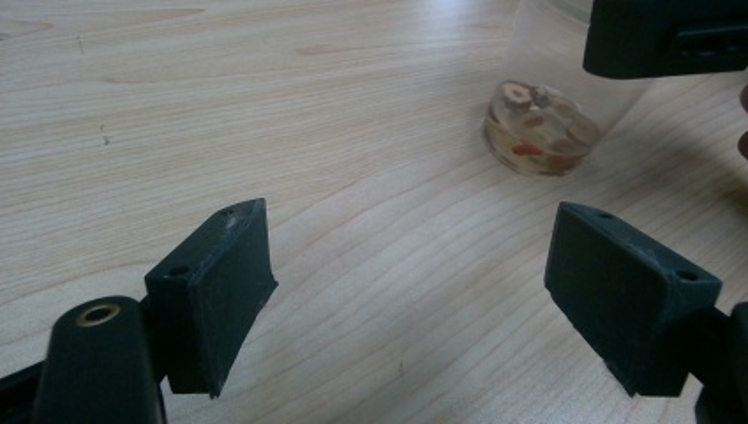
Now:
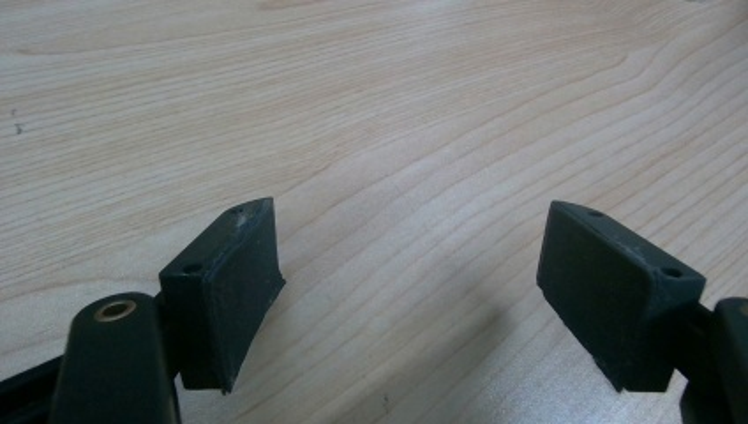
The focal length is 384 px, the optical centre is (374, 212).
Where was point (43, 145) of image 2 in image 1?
[125, 154]
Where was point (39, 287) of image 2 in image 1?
[125, 263]
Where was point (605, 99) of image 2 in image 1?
hidden
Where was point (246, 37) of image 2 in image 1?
[287, 76]
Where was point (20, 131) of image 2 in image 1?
[107, 142]
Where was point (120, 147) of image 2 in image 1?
[186, 158]
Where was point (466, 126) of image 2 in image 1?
[468, 156]
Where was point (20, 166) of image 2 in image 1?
[108, 170]
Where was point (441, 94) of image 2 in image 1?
[448, 129]
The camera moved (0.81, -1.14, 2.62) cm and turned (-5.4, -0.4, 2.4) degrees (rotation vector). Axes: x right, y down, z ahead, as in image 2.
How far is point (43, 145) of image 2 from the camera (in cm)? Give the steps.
Same point in image 1: (125, 154)
Lens distortion: small
Corrected for the turn = (125, 154) rotated by (5.4, 0.4, -2.4) degrees = (121, 127)
Disparity in x = 121 - 43 = 78 px
Pixels from centre = 121 - 374 = -253 px
Depth = (focal length · move right - pixels from centre · move ahead) / disparity = (384 · 0.81 - (-253) · 2.62) / 78 = (311.04 - (-662.86)) / 78 = 973.9 / 78 = 12.5 cm
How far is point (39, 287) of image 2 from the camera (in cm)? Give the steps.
Same point in image 1: (125, 263)
Lens distortion: small
Corrected for the turn = (125, 263) rotated by (5.4, 0.4, -2.4) degrees = (133, 237)
Disparity in x = 133 - 39 = 94 px
Pixels from centre = 133 - 374 = -241 px
Depth = (focal length · move right - pixels from centre · move ahead) / disparity = (384 · 0.81 - (-241) · 2.62) / 94 = (311.04 - (-631.42)) / 94 = 942.46 / 94 = 10.0 cm
